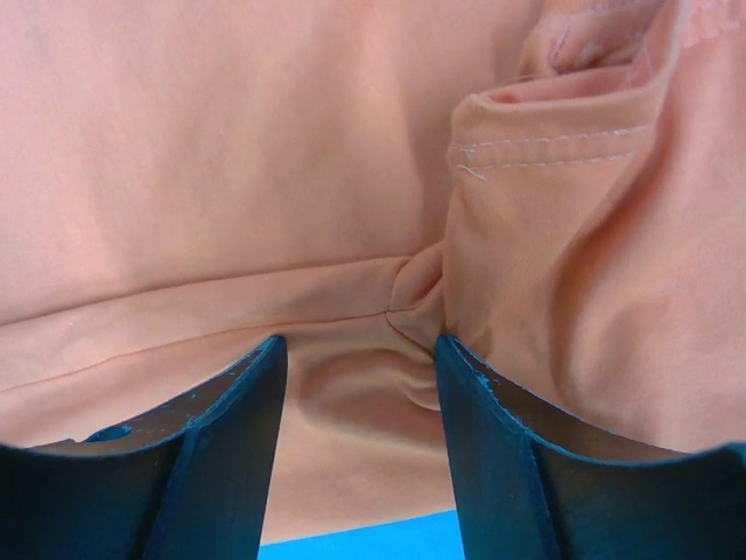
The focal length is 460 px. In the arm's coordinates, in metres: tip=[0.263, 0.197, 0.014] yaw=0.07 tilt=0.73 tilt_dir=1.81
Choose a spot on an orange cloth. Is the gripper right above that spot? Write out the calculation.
Orange cloth: at (226, 175)
Spot straight below the gripper: (362, 344)
Error right in the image ~ -0.043 m
Error up in the image ~ 0.055 m
Image right, in the arm's axes = (cos(yaw), sin(yaw)) = (cos(0.07), sin(0.07)) = (0.998, 0.070)
Image up, in the arm's axes = (-sin(yaw), cos(yaw)) = (-0.070, 0.998)
Move = error right * image right + error up * image up = -0.043 * (0.998, 0.070) + 0.055 * (-0.070, 0.998) = (-0.047, 0.052) m
New position = tip + move = (0.263, 0.197) + (-0.047, 0.052) = (0.216, 0.249) m
Length of the move = sqrt((-0.047)**2 + 0.052**2) = 0.070 m
Lined up (within 0.02 m)? 0.070 >= 0.02, so no
